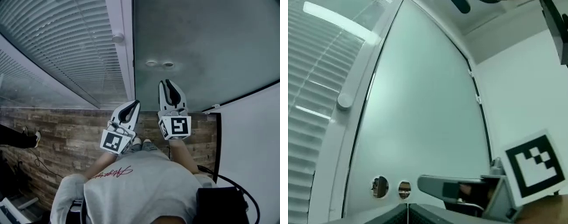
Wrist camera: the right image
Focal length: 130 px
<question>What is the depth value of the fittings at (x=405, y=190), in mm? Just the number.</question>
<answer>251</answer>
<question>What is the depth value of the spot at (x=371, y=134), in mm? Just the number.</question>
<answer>250</answer>
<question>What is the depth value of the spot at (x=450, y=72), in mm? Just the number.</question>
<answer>780</answer>
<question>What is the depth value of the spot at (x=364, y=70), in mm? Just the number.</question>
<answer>293</answer>
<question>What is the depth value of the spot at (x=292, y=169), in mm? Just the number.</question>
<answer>112</answer>
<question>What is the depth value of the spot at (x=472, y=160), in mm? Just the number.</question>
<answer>577</answer>
